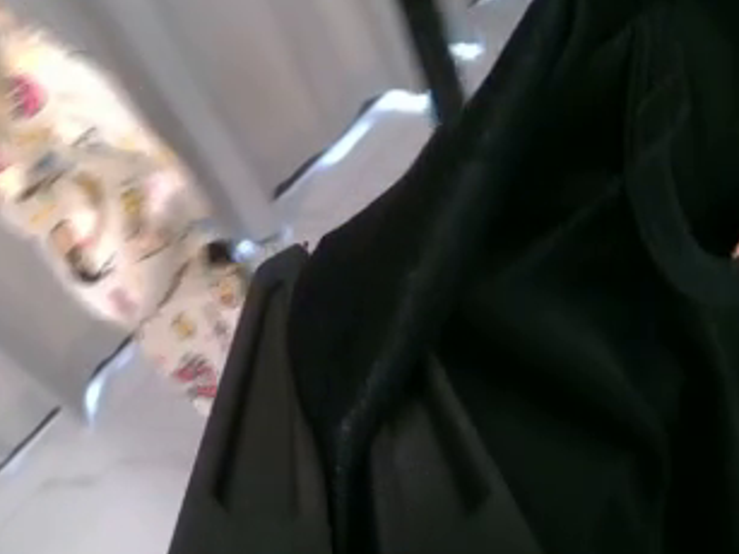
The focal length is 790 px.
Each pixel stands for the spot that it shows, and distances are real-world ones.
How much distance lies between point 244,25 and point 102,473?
2.926 ft

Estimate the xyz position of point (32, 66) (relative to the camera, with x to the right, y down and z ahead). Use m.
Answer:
(-0.177, -0.111, 0.394)

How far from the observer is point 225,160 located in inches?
60.53

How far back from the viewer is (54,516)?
1.371 metres

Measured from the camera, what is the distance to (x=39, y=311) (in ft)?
4.661

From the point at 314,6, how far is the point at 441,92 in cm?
92.2

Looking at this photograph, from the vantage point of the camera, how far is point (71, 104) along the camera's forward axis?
395 millimetres

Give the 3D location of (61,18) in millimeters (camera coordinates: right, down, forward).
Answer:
(-484, -409, 1186)

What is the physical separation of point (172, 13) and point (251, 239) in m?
0.500

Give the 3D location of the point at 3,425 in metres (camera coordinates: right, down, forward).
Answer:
(-0.716, 0.292, 1.448)

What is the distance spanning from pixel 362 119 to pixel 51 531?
1.104 m

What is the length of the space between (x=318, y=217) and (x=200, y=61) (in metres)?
0.417

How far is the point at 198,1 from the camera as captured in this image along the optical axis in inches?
54.70

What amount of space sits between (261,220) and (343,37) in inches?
17.16

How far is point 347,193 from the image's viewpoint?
170.6 cm

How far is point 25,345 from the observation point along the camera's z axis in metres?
1.416

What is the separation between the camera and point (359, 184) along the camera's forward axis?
5.620 feet

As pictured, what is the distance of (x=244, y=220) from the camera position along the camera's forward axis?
162.3 centimetres
